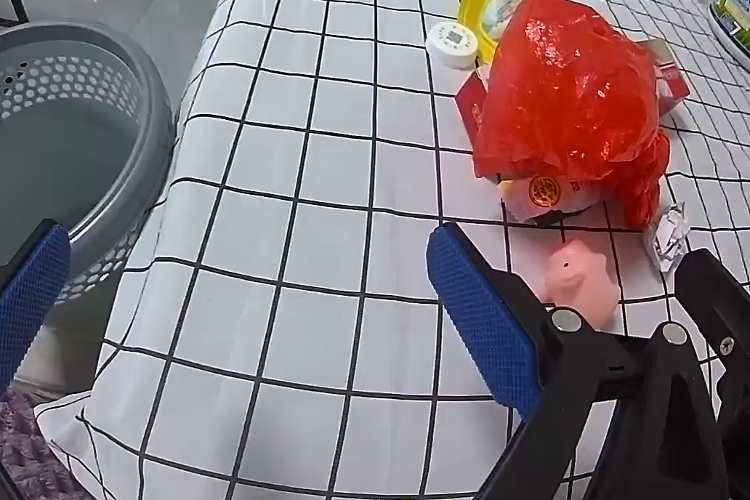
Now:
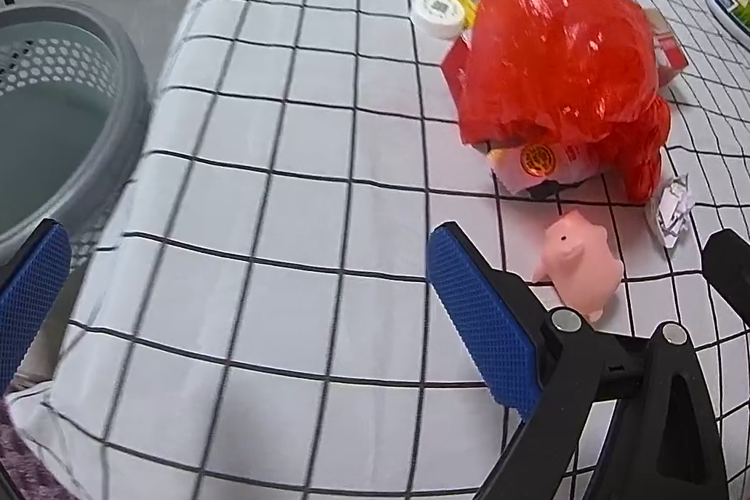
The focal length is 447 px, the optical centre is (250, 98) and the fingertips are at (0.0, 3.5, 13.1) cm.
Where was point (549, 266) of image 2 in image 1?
[552, 290]
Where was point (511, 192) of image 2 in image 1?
[519, 220]
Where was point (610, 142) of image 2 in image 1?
[611, 177]
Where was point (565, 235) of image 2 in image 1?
[567, 262]
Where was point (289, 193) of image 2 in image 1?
[313, 221]
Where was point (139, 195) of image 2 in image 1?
[169, 221]
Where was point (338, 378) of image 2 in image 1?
[359, 392]
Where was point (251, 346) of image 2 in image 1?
[278, 363]
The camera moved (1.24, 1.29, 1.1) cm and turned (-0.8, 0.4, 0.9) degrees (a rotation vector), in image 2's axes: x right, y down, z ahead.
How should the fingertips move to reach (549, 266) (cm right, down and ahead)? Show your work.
Same point in image 1: (552, 290)
Lens distortion: too large to triangulate
Depth by eye ≈ 15.2 cm
Right of the camera ≈ 13.0 cm
Down from the camera ≈ 7.3 cm
Offset = (right, down, depth) − fingertips = (13.0, 7.3, 15.2) − (0.0, 3.5, 13.1) = (13.0, 3.8, 2.1) cm
Between the fingers? no
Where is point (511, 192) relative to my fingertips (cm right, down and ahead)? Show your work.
Same point in image 1: (519, 220)
Lens distortion: too large to triangulate
Depth by eye ≈ 18.6 cm
Right of the camera ≈ 12.7 cm
Down from the camera ≈ 4.5 cm
Offset = (right, down, depth) − fingertips = (12.7, 4.5, 18.6) − (0.0, 3.5, 13.1) = (12.7, 1.0, 5.5) cm
Between the fingers? no
